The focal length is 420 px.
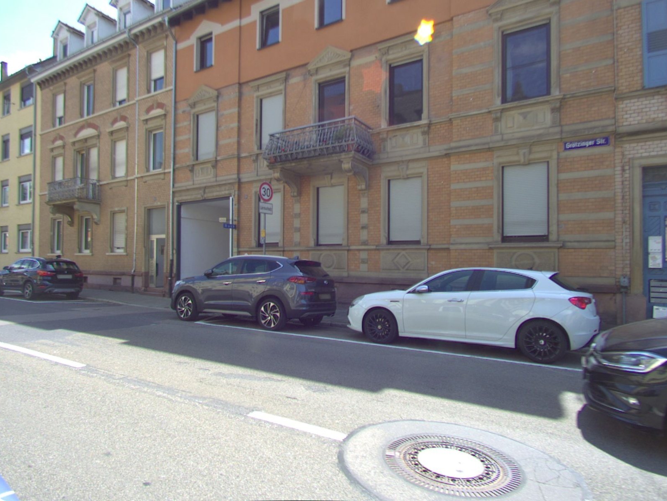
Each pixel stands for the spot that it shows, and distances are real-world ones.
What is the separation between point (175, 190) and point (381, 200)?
28.5 ft

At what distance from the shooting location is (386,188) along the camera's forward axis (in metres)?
12.0

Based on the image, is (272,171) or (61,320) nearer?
(61,320)

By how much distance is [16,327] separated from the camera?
8.09 meters

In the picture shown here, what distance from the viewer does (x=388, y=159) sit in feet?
38.8

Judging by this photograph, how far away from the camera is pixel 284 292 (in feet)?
28.7

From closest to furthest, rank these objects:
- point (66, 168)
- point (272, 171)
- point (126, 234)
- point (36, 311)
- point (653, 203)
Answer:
point (653, 203)
point (36, 311)
point (272, 171)
point (126, 234)
point (66, 168)

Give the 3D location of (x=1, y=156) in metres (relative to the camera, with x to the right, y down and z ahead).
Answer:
(-20.73, -5.69, 24.46)

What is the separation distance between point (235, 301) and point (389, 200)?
530 centimetres

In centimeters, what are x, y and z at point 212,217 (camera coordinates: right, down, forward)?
(-522, -137, 1762)

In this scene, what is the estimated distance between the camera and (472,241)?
10.7 metres

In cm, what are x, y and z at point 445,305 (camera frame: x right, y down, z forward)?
(188, 91, 724)

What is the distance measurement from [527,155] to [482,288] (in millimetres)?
4661

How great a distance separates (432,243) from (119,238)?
14.4m

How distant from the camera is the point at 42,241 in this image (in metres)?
21.6

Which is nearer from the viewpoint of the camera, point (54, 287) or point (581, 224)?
point (581, 224)

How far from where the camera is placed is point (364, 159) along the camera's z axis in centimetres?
1181

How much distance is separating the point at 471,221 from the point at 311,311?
15.7 feet

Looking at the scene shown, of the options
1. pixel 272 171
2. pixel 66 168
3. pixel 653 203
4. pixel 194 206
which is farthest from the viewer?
pixel 66 168

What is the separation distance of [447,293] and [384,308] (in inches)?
45.3

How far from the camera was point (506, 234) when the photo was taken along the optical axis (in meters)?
10.4

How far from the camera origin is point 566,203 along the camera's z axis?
974 cm

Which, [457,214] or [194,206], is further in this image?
[194,206]
